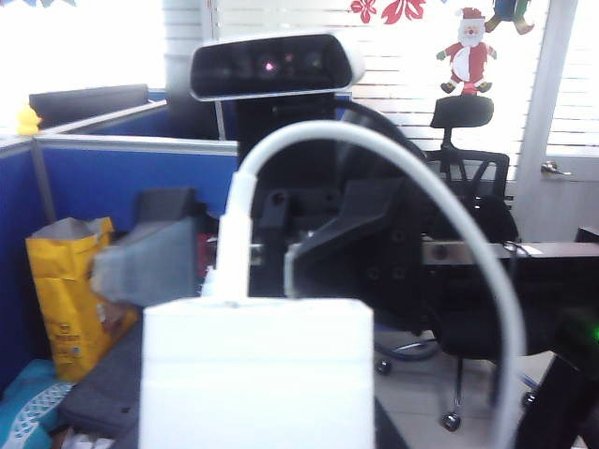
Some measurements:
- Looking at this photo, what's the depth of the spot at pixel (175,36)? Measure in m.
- Around 1.883 m.
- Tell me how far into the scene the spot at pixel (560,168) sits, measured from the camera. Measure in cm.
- Around 191.2 cm.
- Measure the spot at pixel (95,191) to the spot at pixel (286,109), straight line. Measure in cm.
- Around 77.3 cm.
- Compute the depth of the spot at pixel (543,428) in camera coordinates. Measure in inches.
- Around 16.5 in.
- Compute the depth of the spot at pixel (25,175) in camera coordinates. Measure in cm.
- Around 81.7 cm.
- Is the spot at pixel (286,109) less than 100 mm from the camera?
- No.
